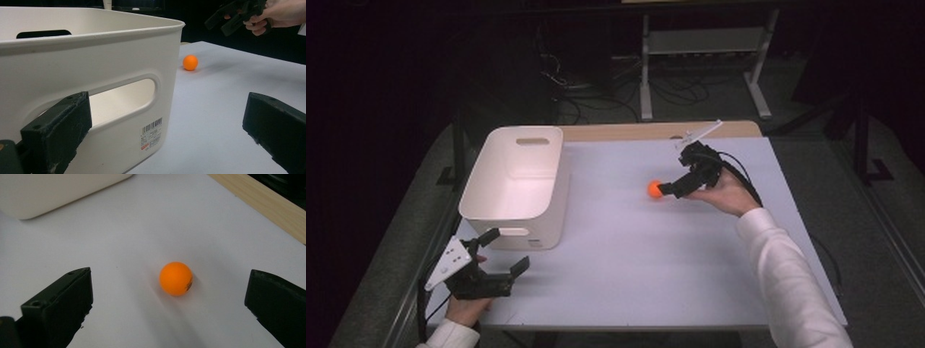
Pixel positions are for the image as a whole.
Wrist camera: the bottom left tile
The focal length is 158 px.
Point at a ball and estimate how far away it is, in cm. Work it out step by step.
Location: (176, 278)
Endpoints: (161, 271), (191, 286)
Span in the image = √((191 − 161)² + (286 − 271)²) = 34 px
Physical span ≈ 3.8 cm
Distance = focal length × physical span ÷ span in the image = 158 × 3.8 ÷ 34 = 17.7 cm
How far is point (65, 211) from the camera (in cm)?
28.2
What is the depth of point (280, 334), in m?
0.07
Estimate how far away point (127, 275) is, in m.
0.21
